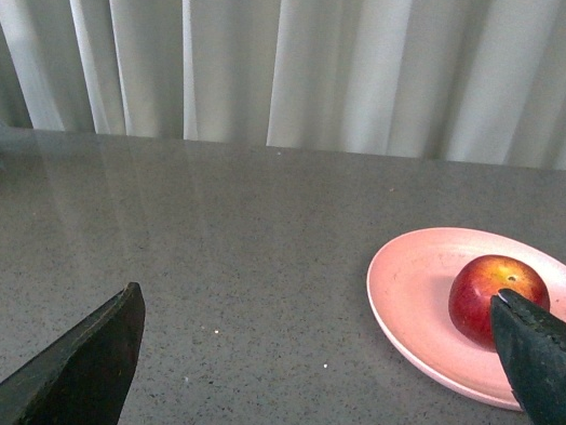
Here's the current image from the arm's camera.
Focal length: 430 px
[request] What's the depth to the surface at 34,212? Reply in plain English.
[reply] In camera coordinates, the surface at 34,212 has a depth of 57.9 cm.
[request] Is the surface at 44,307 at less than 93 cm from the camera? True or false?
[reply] true
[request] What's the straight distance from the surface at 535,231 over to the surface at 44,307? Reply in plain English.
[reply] The distance separating the surface at 535,231 and the surface at 44,307 is roughly 58.1 cm.
